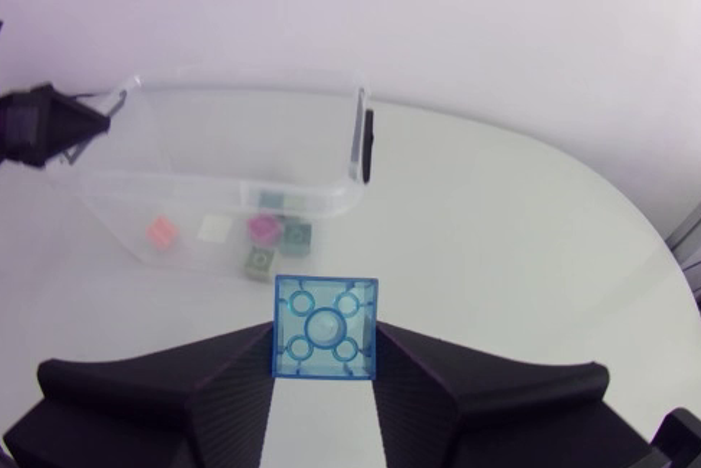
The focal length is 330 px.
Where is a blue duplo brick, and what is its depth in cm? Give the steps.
Pixel: (326, 330)
Opposite edges: (323, 379), (326, 277)
Size in the image = sqrt((326 - 323)^2 + (379 - 277)^2) = 102 px
Actual size ≈ 3.1 cm
Depth = focal length * actual size / size in the image = 330 * 3.1 / 102 = 10.0 cm
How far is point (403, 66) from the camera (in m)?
0.528
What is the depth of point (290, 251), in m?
0.316
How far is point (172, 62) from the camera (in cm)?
57.7
